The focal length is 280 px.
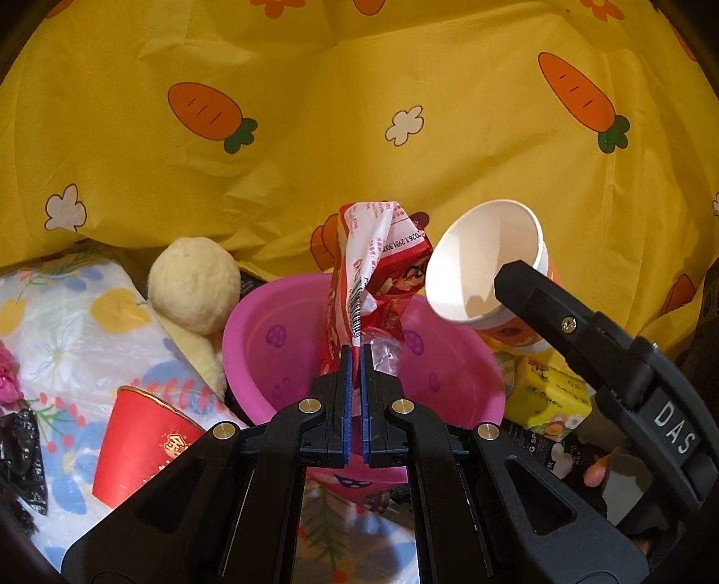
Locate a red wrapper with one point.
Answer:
(373, 274)

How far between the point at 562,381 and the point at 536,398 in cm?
6.4

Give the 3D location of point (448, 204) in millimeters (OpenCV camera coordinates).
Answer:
(132, -117, 365)

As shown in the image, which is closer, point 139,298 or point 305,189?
point 139,298

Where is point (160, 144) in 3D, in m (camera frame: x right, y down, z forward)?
(-0.287, -0.208, 0.285)

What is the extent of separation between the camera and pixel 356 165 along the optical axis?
388 mm

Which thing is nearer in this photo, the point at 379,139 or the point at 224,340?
the point at 224,340

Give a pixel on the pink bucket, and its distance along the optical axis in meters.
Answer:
(252, 333), 0.220 meters

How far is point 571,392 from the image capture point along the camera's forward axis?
11.64 inches

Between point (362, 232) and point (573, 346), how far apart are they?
4.63 inches

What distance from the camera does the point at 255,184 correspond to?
1.453 feet

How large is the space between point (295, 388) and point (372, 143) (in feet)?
1.188

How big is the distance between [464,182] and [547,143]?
0.138 m

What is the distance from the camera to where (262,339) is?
250 mm

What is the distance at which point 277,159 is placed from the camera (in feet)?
1.427

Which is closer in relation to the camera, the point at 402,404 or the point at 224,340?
the point at 402,404

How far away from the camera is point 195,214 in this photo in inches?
15.48

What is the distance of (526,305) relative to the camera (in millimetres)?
86

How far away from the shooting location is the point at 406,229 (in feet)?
0.520
